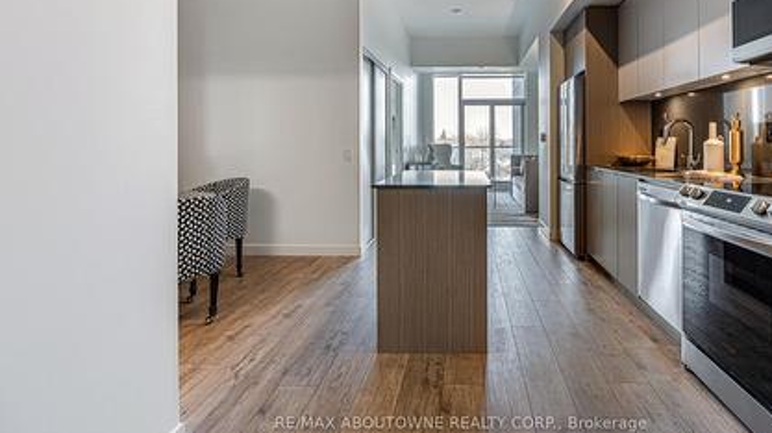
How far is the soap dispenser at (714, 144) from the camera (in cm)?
327.1
